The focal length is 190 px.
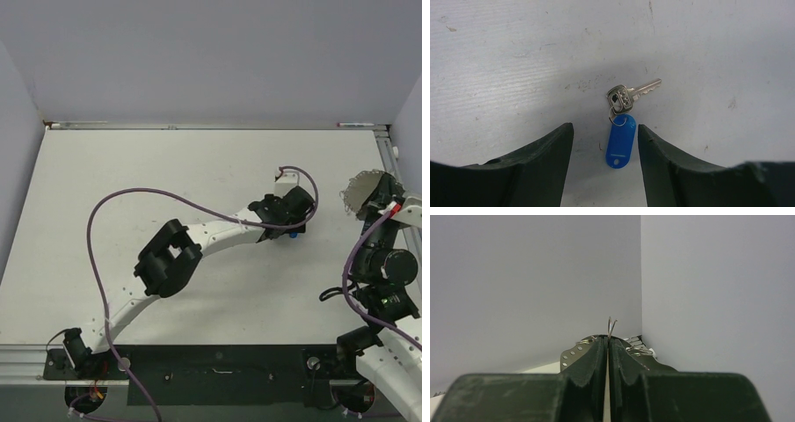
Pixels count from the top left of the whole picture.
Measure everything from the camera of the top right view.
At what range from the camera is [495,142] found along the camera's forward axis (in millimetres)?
136

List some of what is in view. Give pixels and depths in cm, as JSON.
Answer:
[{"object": "silver key", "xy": [632, 92], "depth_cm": 16.0}, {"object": "blue key", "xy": [620, 140], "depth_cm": 15.7}]

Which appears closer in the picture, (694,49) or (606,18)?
(606,18)

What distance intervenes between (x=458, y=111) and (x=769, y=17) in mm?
293

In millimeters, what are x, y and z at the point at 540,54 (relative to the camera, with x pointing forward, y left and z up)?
(139, 53, 39)

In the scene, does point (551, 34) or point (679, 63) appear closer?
point (551, 34)

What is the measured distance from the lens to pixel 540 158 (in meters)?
0.08

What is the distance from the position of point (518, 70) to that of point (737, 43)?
20.3 centimetres

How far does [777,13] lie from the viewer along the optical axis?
193 millimetres

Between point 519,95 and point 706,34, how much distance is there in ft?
0.57

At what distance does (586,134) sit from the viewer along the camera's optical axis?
153 millimetres

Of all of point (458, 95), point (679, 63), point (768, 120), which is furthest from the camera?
point (768, 120)

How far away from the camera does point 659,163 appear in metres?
0.08

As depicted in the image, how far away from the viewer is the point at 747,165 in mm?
33

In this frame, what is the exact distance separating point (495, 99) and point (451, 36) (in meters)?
0.05

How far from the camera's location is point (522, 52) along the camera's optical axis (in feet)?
0.45

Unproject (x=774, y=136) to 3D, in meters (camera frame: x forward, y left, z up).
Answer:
(0.207, -0.185, -0.034)

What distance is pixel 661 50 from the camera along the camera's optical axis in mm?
163
